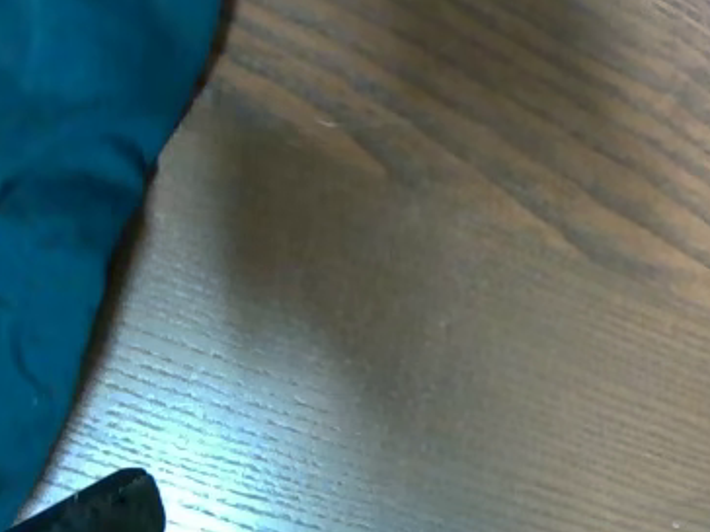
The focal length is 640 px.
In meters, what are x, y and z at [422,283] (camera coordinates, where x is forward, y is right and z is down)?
(0.214, 0.023, 0.006)

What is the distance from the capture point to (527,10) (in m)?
0.218

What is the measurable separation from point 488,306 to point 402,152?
60 millimetres

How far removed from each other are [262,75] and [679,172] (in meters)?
0.153

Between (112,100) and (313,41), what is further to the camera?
(313,41)

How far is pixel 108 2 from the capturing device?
183 mm

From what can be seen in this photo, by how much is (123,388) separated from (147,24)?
0.349 feet

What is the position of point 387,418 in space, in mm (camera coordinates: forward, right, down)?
(212, 11, 51)

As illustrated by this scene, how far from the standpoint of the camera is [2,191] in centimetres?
17.4

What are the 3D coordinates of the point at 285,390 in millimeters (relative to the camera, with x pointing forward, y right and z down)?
(209, -21, 40)

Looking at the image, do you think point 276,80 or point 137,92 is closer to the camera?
point 137,92

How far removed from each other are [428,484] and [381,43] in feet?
0.489

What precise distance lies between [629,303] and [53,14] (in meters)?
0.199

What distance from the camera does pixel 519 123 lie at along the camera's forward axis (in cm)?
21.7

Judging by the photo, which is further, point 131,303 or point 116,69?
point 131,303

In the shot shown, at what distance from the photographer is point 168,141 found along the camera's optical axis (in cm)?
20.6

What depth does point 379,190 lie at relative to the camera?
0.213 metres

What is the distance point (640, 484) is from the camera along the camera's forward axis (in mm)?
220

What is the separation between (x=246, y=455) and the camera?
20.8 cm

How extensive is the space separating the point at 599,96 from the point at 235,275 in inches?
5.59

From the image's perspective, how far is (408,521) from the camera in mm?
212
